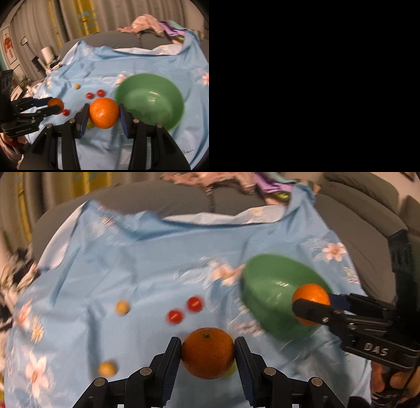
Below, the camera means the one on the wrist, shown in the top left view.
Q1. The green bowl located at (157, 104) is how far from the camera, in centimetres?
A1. 23.2 cm.

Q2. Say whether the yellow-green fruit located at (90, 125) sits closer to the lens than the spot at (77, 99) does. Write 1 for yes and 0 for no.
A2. 1

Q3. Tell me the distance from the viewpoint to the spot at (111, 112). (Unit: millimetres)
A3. 94 mm.

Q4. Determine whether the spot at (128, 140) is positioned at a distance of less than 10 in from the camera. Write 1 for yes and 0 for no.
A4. 1

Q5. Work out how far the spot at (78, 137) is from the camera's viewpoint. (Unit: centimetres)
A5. 6.4 cm.

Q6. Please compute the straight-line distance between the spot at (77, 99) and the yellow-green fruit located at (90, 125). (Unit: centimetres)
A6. 15.5 cm.

